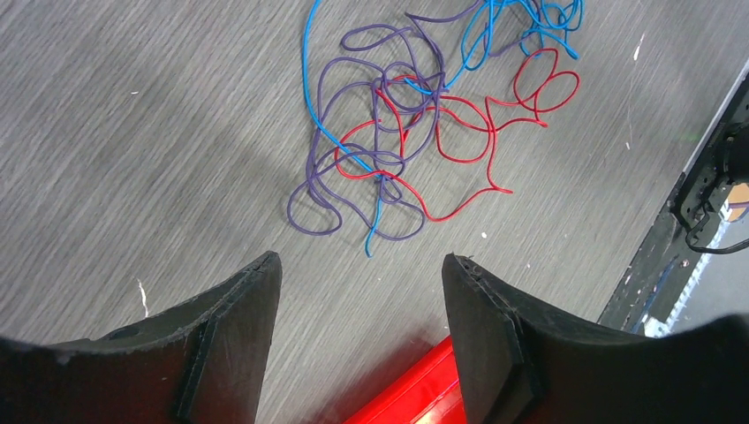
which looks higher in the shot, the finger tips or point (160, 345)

The finger tips

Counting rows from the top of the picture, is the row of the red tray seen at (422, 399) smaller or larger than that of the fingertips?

Larger

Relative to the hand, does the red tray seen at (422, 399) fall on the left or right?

Right

